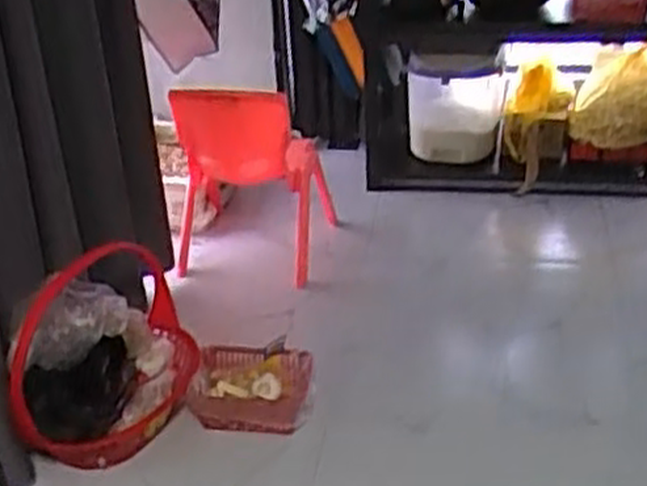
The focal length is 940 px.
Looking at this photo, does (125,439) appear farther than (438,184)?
No

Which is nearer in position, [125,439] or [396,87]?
[125,439]

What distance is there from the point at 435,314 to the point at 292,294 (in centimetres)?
28.5

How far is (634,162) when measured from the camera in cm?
207.0

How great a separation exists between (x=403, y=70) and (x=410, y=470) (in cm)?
86.3

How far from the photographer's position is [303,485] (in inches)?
59.88

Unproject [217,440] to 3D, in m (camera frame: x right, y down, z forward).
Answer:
(-0.186, 0.345, 1.613)

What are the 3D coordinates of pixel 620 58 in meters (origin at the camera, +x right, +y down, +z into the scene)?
(0.600, -0.372, 1.962)

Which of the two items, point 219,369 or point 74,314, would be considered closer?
point 74,314

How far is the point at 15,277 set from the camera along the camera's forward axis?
155.4 centimetres

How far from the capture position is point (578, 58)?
6.310 ft

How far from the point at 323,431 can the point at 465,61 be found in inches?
32.14

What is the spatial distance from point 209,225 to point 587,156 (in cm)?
83.3

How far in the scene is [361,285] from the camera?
1873 millimetres

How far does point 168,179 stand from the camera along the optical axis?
202.7 centimetres

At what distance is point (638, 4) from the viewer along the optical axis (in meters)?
1.92

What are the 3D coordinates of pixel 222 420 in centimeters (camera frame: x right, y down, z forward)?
(-17.8, 31.2, 162.3)

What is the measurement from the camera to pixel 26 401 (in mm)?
1471

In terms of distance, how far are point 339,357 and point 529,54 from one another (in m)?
0.72

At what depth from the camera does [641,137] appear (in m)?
2.07

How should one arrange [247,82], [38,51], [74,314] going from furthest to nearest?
1. [247,82]
2. [38,51]
3. [74,314]

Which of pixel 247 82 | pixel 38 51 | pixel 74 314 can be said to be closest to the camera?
pixel 74 314

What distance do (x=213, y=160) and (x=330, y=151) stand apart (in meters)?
0.48
